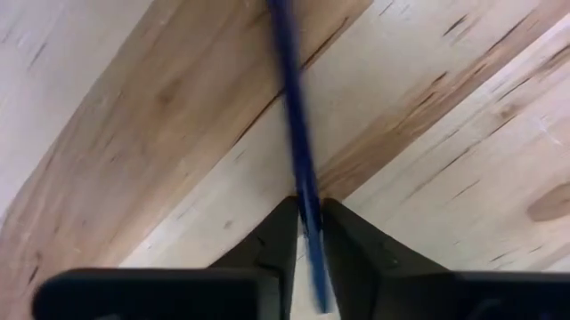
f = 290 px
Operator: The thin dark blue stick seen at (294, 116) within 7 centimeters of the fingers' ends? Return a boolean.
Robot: true
